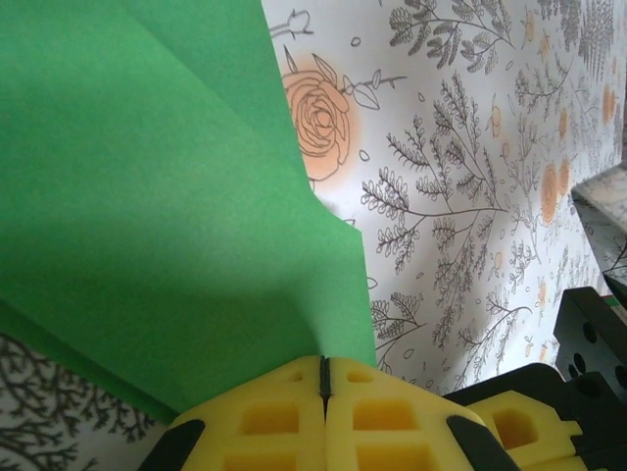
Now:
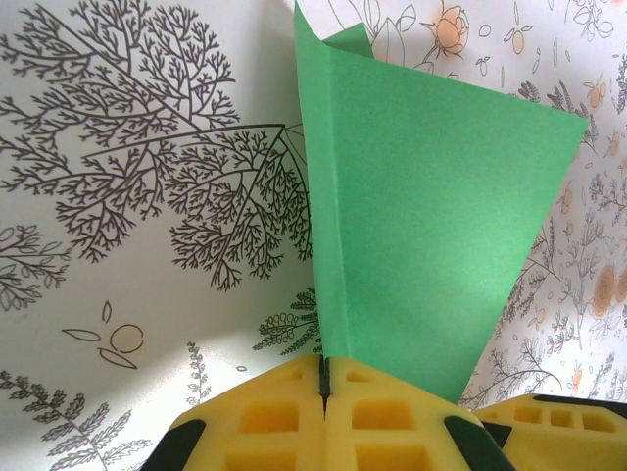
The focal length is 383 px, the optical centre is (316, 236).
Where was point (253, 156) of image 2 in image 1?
out of view
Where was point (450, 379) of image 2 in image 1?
hidden
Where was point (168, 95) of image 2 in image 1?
out of view
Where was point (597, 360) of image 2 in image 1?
[555, 263]
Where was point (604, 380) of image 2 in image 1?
[564, 275]
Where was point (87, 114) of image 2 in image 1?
out of view
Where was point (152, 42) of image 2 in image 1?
out of view
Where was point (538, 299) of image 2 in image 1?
[491, 247]
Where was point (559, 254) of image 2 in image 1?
[501, 184]
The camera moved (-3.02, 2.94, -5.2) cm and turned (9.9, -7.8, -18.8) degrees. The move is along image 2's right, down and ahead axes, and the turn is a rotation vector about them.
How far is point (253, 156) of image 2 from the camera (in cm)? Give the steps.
Same point in image 1: out of view, so can't triangulate
Depth ≈ 10.3 cm
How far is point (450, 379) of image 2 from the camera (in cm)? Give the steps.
Same point in image 1: hidden, so can't triangulate
Depth ≈ 13.9 cm
